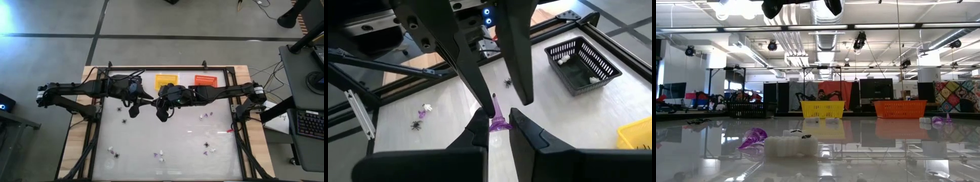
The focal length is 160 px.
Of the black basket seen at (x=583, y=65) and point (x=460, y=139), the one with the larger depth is the black basket seen at (x=583, y=65).
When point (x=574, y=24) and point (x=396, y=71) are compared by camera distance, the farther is point (x=574, y=24).
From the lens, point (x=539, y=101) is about 427mm away.
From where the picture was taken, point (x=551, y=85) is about 446mm away.
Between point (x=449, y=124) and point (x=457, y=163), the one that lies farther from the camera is point (x=449, y=124).
